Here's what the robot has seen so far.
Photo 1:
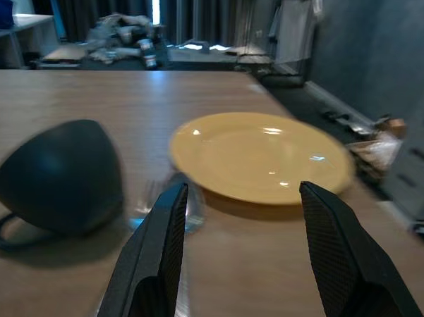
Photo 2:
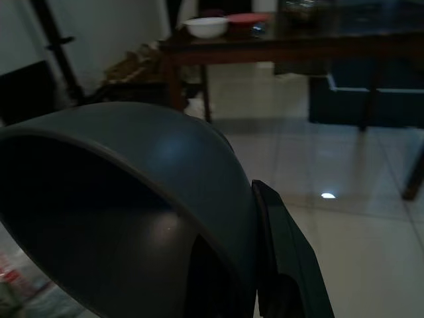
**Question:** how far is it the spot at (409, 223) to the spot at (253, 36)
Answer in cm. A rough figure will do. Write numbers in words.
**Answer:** Eighty-nine centimetres

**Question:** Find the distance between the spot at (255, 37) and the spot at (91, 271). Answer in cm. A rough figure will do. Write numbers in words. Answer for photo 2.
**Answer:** Eighty-nine centimetres

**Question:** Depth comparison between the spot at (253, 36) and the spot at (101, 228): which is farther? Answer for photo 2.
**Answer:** The spot at (253, 36)

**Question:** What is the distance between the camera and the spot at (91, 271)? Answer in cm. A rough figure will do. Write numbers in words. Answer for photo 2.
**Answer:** Eleven centimetres

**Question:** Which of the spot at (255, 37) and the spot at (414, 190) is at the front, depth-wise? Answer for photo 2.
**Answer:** The spot at (255, 37)

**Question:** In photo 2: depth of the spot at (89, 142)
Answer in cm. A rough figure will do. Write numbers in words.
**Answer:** Six centimetres

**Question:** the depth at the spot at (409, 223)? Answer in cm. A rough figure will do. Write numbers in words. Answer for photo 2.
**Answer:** One hundred one centimetres

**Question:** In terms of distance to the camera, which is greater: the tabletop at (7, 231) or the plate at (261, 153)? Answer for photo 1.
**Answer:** The plate

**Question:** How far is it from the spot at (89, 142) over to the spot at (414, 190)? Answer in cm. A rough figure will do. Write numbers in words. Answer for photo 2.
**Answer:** One hundred thirty-one centimetres

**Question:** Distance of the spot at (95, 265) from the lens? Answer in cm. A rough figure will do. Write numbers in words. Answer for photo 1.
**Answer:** Twenty-one centimetres

